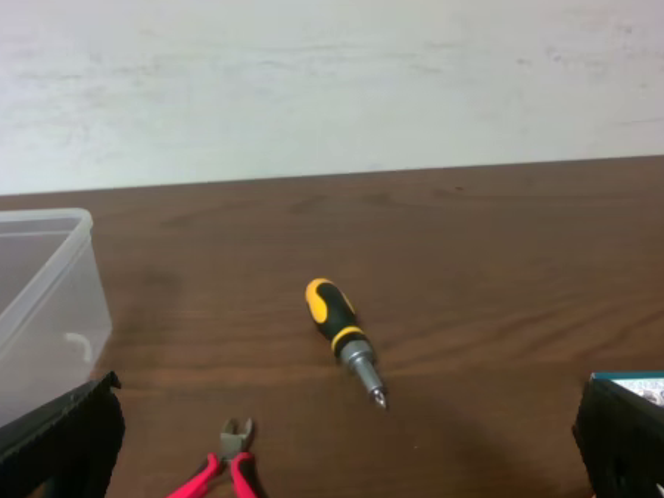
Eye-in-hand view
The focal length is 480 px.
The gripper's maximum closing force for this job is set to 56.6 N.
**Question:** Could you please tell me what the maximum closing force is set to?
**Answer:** The maximum closing force is set to 56.6 N.

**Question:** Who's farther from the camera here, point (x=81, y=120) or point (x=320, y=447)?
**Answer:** point (x=81, y=120)

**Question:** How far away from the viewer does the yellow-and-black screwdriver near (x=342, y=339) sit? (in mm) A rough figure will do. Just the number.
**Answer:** 329

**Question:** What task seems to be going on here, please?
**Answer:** The gripper seems to be picking up tools from the table, perhaps to put them in the plastic bin.

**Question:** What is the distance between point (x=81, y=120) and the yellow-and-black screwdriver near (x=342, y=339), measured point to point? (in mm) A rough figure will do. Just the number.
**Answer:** 430

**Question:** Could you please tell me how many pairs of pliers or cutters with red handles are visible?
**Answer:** Just one pair

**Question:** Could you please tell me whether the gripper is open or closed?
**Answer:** The gripper is open.

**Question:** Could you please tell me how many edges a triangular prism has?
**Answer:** Nine edges

